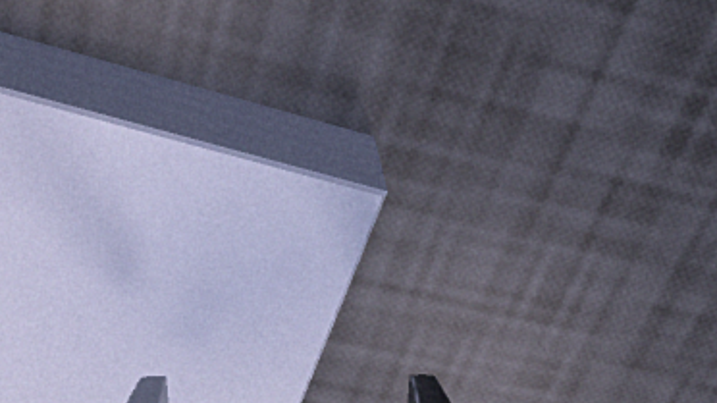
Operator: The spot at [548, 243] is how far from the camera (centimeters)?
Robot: 20 centimeters
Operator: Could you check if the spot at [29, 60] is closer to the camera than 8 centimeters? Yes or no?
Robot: no
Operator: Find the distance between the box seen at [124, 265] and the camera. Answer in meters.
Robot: 0.17 meters
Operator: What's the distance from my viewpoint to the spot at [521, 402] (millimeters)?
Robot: 221 millimeters
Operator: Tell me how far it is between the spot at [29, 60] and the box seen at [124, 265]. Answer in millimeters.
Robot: 40 millimeters
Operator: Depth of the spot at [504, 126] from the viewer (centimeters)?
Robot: 19 centimeters
